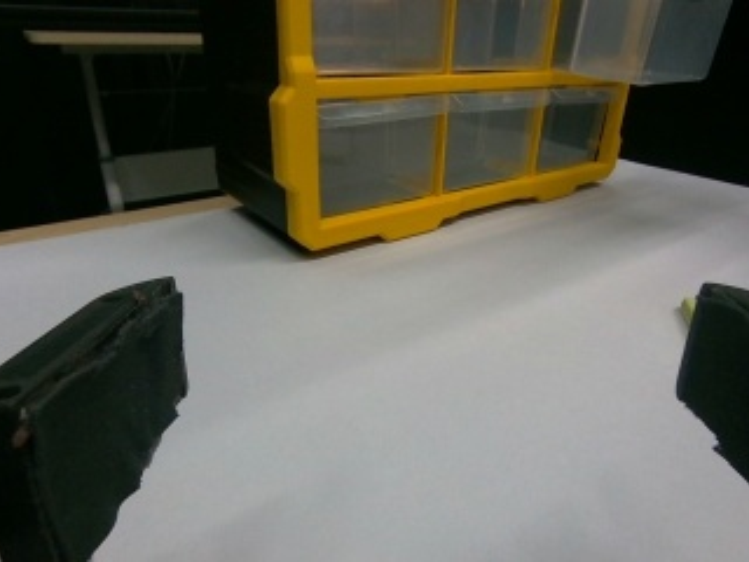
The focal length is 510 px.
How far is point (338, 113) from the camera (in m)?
0.331
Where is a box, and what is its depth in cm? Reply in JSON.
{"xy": [637, 40], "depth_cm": 39.1}
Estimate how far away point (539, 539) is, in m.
0.168
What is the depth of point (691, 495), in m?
0.186
